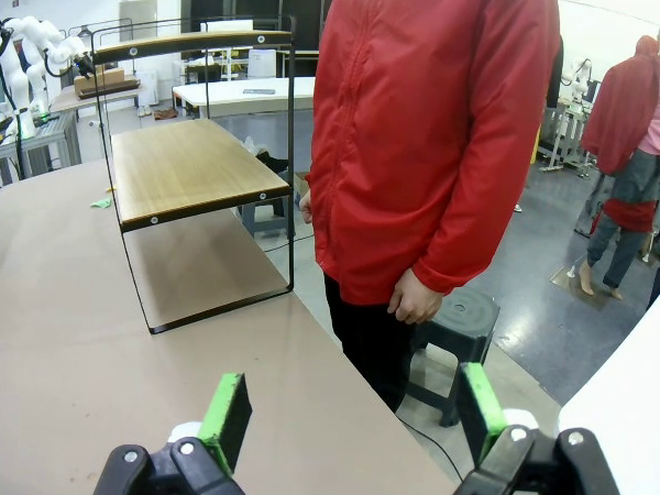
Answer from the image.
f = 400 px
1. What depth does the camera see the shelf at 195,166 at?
524 mm
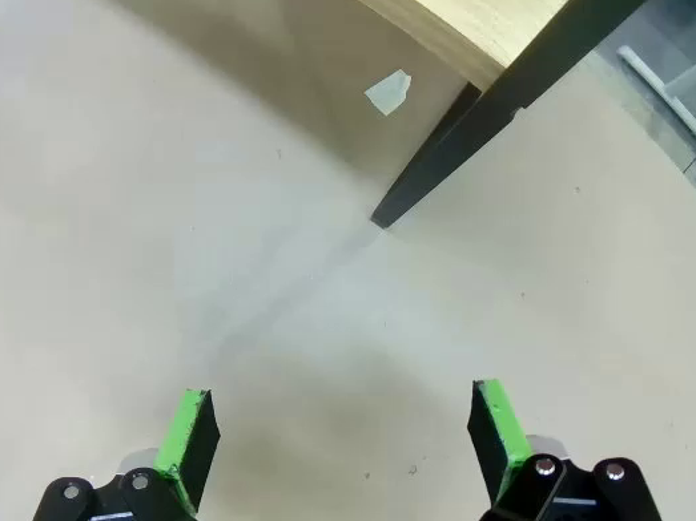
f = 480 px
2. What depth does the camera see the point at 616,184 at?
309 mm
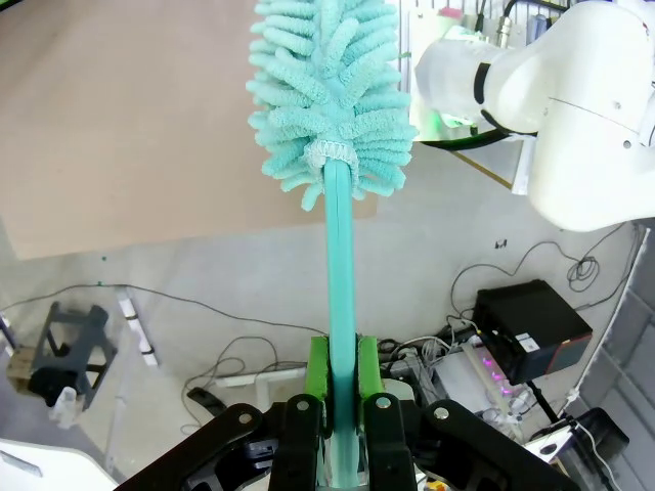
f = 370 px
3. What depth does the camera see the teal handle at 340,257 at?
127 mm
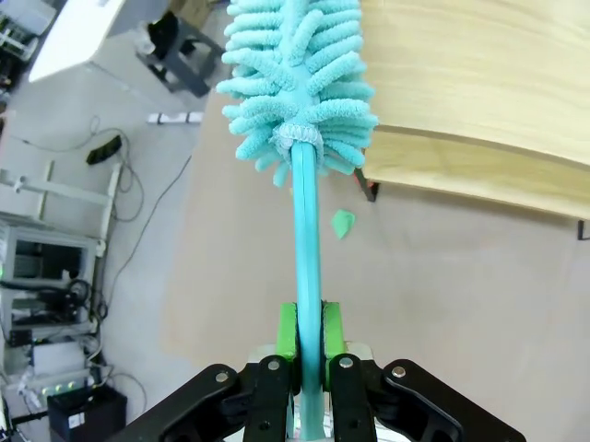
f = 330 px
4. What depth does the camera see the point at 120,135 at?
1956 mm
